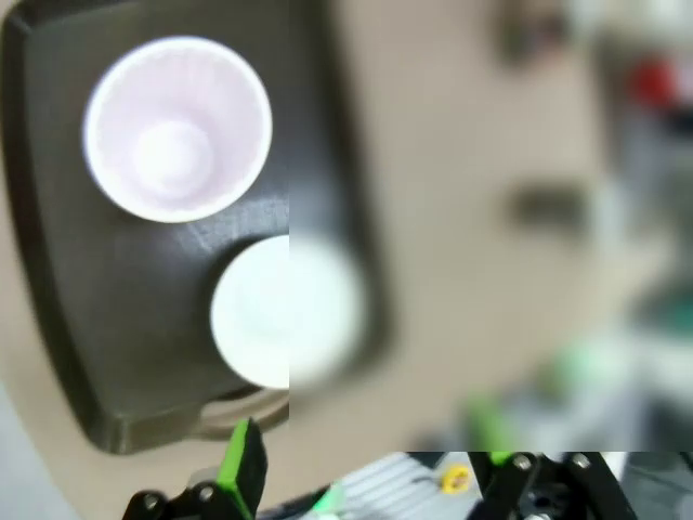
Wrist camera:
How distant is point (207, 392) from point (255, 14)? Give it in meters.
Looks like 0.325 m.
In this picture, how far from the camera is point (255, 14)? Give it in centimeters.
Depth: 28.3 cm.
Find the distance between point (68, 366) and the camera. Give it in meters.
Estimated at 0.242 m.
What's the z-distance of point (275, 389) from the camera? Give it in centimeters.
It's roughly 33.0 cm from the lens.
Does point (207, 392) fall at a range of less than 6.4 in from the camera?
no
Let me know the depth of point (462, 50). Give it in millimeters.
Maybe 378 mm.
